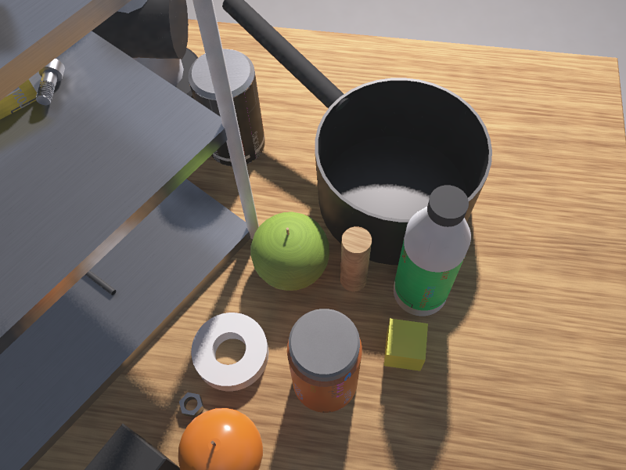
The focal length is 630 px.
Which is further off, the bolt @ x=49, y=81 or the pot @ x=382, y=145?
the pot
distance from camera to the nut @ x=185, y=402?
582 millimetres
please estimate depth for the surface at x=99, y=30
631 millimetres
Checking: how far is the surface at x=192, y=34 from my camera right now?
812 millimetres
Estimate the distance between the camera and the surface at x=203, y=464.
503 millimetres
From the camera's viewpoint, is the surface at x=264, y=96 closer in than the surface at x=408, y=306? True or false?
false
